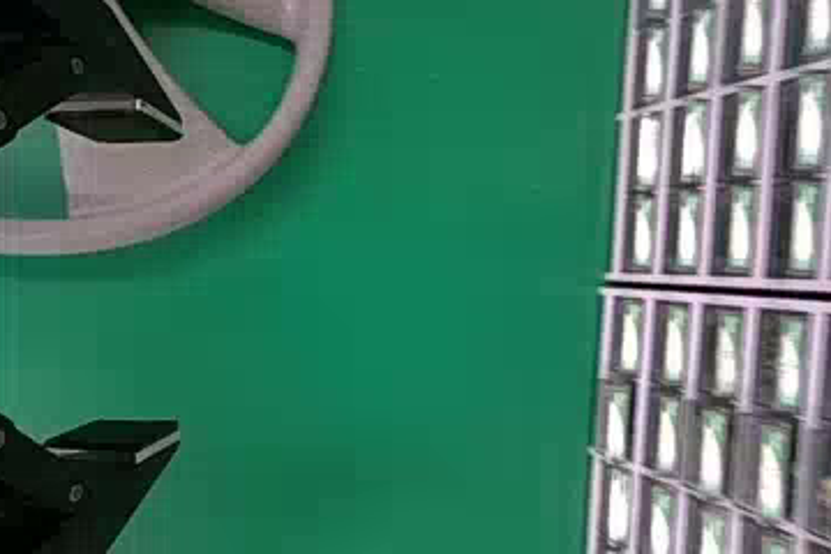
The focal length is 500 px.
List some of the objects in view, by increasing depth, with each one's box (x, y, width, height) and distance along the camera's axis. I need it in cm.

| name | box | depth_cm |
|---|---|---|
| small green white packet | [776, 316, 30, 93] | 35.5 |
| small green white packet | [789, 182, 30, 90] | 35.6 |
| small green white packet | [757, 425, 35, 94] | 35.6 |
| small green white packet | [796, 76, 33, 93] | 35.7 |
| small green white packet | [727, 187, 28, 83] | 39.2 |
| small green white packet | [734, 90, 28, 85] | 39.2 |
| small green white packet | [713, 312, 30, 85] | 39.3 |
| small green white packet | [699, 411, 28, 83] | 39.4 |
| small green white packet | [662, 305, 28, 78] | 42.7 |
| small green white packet | [656, 397, 23, 76] | 42.7 |
| small green white packet | [676, 192, 23, 76] | 42.8 |
| small green white packet | [651, 487, 23, 67] | 43.3 |
| small green white packet | [607, 388, 23, 69] | 46.0 |
| small green white packet | [619, 300, 25, 74] | 46.3 |
| small green white packet | [630, 196, 26, 72] | 46.3 |
| small green white packet | [607, 471, 25, 71] | 46.7 |

